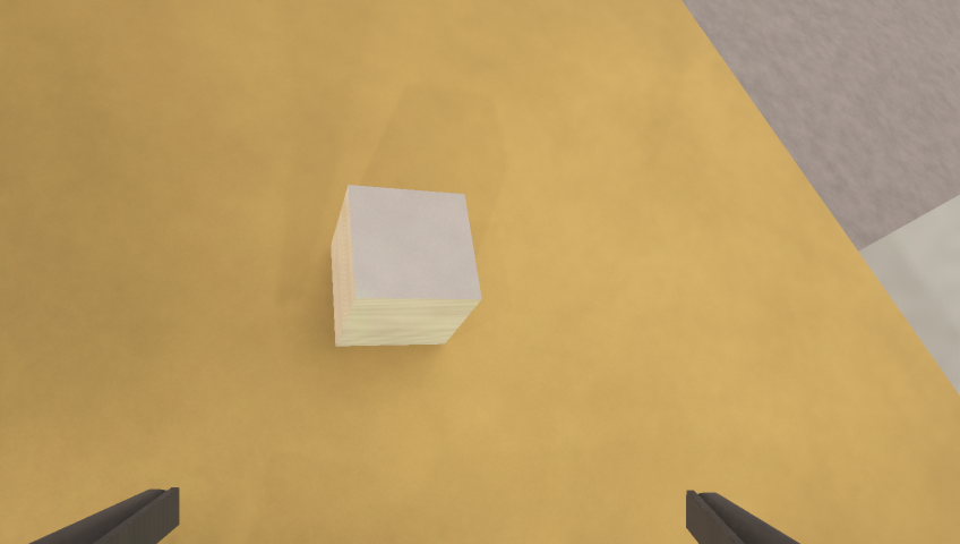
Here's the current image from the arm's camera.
**Based on this wrist cam shot, is the cube left of where the TCP is now?
A: No
B: Yes**
B

**How far past the fingertips, in the pointing direction, is the spot at pixel (550, 134)?
A: 15 cm
B: 24 cm**
A

**With respect to the gripper, is the spot at pixel (550, 134) located on the left or on the right?
A: left
B: right**
B

**What is the two-direction offset between the gripper axis and the spot at pixel (323, 422)?
A: left: 4 cm / up: 0 cm
B: right: 4 cm / up: 0 cm**
A

**In the image from the wrist camera, what shift lines the gripper up on the spot at pixel (19, 19)?
A: right: 15 cm / down: 14 cm
B: left: 15 cm / up: 14 cm
C: left: 15 cm / down: 14 cm
D: right: 15 cm / up: 14 cm**
B

**if the hand moves 2 cm straight ahead, does it still fall short of the cube
A: Yes
B: No**
A

**The cube relative to the end effector axis, up/down, as seen from the wrist camera?
A: down: 5 cm
B: up: 5 cm**
B

